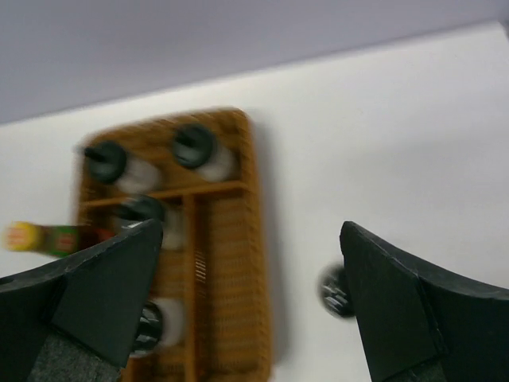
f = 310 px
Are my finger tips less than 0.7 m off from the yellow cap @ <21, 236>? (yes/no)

yes

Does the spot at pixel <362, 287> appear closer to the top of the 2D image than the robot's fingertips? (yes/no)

no

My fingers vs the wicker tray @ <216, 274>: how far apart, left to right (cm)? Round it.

left: 6 cm

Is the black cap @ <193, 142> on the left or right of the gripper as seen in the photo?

left

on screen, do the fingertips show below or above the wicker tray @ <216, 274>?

above

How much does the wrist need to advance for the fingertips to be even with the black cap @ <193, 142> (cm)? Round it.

22 cm

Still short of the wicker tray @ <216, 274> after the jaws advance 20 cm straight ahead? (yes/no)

no

